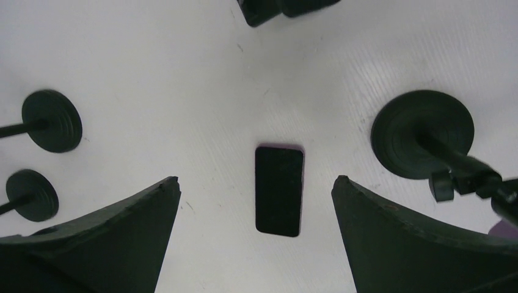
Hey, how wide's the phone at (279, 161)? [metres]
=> That'd be about 0.069 meters.
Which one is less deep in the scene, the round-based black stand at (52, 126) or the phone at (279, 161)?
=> The phone is in front.
